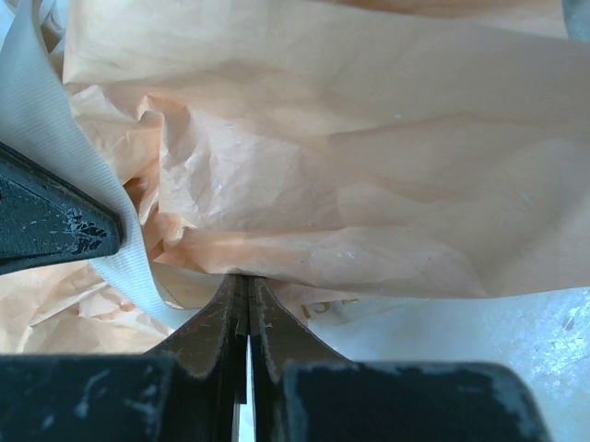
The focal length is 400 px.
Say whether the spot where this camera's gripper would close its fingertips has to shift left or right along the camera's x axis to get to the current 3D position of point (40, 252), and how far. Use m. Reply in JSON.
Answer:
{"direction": "left", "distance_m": 0.060}

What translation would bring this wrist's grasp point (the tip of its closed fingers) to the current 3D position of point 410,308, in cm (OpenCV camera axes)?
(6.1, 1.2, 0.7)

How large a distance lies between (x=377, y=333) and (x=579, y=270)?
7.0cm

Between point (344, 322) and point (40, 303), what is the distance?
4.99 inches

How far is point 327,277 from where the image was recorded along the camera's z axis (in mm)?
131

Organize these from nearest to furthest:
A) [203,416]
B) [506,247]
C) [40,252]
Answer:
[203,416]
[40,252]
[506,247]

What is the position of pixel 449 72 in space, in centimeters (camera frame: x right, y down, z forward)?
(4.8, -4.6, 12.9)

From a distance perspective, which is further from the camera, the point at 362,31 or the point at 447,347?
the point at 447,347

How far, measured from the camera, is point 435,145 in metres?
0.131

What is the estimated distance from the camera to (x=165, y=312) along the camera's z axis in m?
0.128

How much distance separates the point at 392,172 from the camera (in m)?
0.131

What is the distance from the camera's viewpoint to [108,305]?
151 millimetres

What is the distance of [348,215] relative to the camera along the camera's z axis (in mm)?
131

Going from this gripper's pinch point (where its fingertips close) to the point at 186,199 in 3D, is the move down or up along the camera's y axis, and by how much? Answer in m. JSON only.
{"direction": "up", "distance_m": 0.028}

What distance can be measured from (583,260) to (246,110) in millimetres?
115

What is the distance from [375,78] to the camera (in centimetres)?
12.8

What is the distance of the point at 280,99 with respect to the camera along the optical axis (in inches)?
4.93

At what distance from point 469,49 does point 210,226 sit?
98 millimetres

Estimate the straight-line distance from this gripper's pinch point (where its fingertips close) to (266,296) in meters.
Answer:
0.036

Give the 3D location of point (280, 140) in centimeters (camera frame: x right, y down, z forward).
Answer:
(-0.5, -2.5, 12.4)

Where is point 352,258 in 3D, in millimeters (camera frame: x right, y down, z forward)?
(18, 12, 129)

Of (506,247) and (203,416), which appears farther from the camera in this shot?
(506,247)

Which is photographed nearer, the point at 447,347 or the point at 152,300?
the point at 152,300

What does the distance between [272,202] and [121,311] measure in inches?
3.08

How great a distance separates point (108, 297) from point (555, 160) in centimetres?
16.2

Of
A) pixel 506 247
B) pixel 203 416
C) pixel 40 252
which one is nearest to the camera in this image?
pixel 203 416

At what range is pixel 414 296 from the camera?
0.137 m
